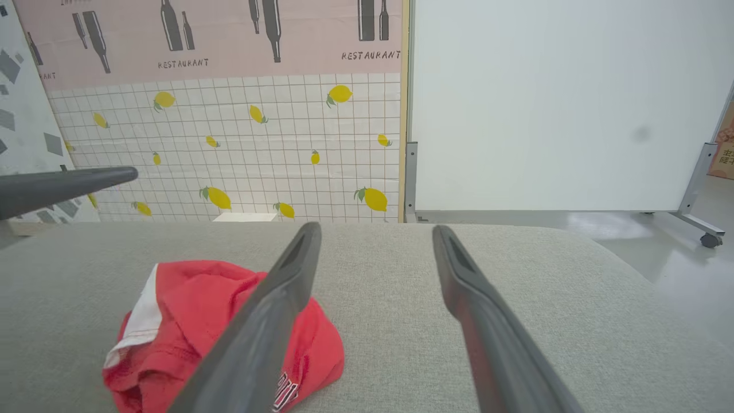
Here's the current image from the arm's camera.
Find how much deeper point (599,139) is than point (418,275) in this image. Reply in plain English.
Point (599,139) sits 632 millimetres further back.
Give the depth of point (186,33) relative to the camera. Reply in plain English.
It's 827 millimetres away.
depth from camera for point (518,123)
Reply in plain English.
The camera is 989 millimetres from point (518,123).
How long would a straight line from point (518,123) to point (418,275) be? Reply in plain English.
866 millimetres or so.
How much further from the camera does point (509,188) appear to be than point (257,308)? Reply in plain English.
It's 1016 millimetres farther away.
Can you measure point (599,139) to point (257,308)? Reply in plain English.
They're about 1273 millimetres apart.
